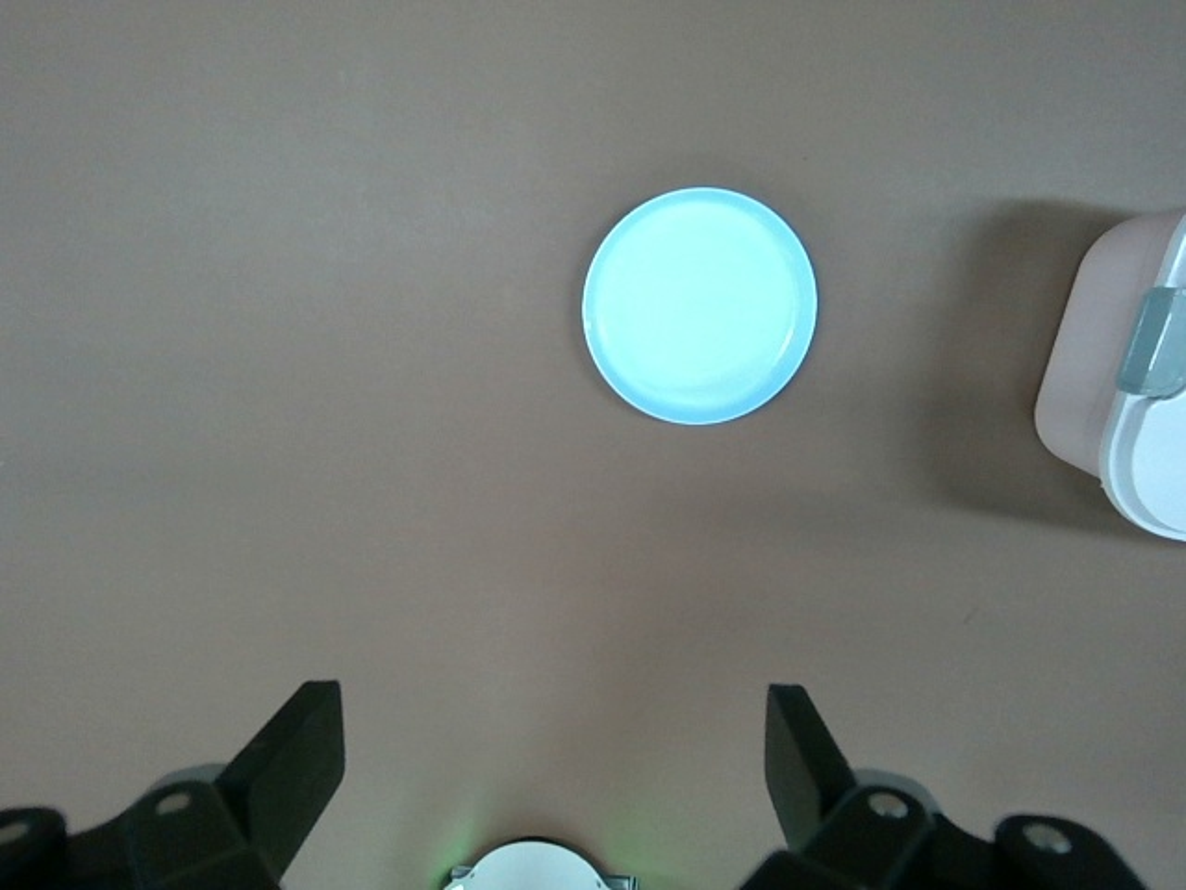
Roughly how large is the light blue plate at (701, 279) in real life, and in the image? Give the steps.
True size ≈ 18.5 cm
Edge pixels: (700, 188), (700, 423)
Size in the image = 423 − 188 = 235 px
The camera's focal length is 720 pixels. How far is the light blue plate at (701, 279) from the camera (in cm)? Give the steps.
Depth = focal length × true size / size in the image = 720 × 18.5 / 235 = 56.7 cm
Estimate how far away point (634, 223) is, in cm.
56.3
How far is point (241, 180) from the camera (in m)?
0.577
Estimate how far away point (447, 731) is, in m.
0.684
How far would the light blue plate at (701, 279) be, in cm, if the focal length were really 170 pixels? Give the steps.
Depth = focal length × true size / size in the image = 170 × 18.5 / 235 = 13.4 cm
